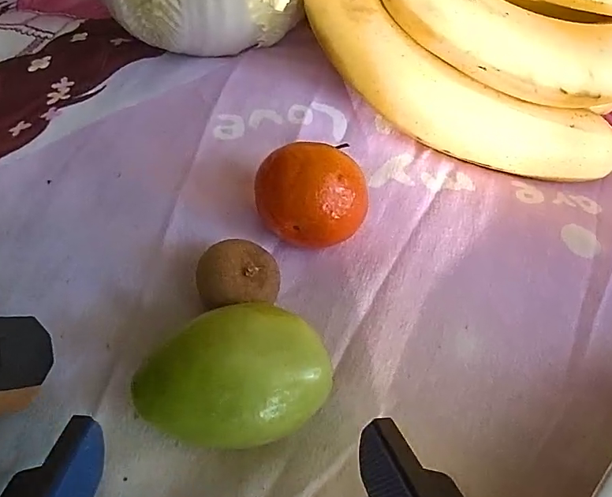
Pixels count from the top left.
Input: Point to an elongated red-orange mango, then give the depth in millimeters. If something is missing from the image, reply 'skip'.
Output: skip
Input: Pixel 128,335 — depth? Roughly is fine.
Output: About 144 mm.
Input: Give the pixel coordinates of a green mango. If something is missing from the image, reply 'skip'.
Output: 232,376
